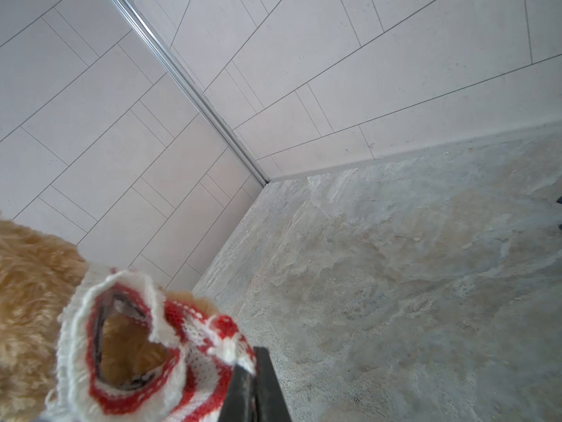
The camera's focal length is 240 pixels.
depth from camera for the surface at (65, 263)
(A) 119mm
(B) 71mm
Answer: A
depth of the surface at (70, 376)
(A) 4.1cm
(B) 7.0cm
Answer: B
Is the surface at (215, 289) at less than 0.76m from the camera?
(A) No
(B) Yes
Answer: B
